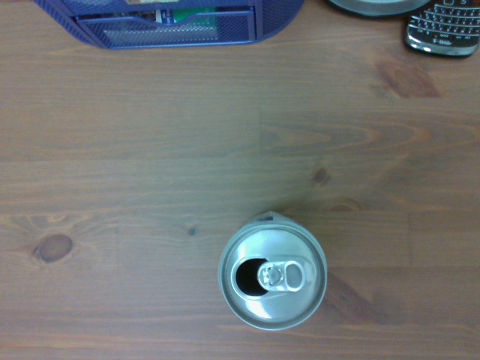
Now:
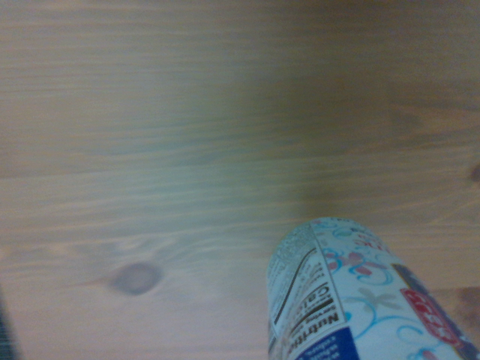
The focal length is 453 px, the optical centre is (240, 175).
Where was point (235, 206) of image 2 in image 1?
[143, 192]
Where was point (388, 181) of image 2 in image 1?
[252, 179]
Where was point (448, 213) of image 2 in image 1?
[297, 206]
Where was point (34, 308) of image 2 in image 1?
out of view
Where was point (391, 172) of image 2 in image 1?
[254, 172]
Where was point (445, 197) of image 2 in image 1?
[294, 194]
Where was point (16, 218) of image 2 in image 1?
out of view
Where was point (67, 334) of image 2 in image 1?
out of view
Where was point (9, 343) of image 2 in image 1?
out of view
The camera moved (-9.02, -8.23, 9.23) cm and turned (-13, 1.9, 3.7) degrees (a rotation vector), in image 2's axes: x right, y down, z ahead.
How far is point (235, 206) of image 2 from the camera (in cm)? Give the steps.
Match in image 1: (143, 192)
Lens distortion: small
Corrected for the turn = (143, 192) rotated by (13, -1.9, -3.7) degrees = (123, 95)
Shift in x = 123 − 235 = -112 px
Pixels from centre = 123 − 240 = -117 px
Depth = (focal length × move right − pixels from centre × move ahead) ÷ shift = (453 × (-9.02) − (-117) × 9.23) ÷ (-112) = (-4086.06 − (-1079.91)) ÷ (-112) = -3006.15 ÷ (-112) = 26.8 cm
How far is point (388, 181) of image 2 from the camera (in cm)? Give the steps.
Match in image 1: (252, 179)
Lens distortion: small
Corrected for the turn = (252, 179) rotated by (13, -1.9, -3.7) degrees = (234, 74)
Shift in x = 234 − 388 = -154 px
Pixels from centre = 234 − 240 = -6 px
Depth = (focal length × move right − pixels from centre × move ahead) ÷ shift = (453 × (-9.02) − (-6) × 9.23) ÷ (-154) = (-4086.06 − (-55.38)) ÷ (-154) = -4030.68 ÷ (-154) = 26.2 cm
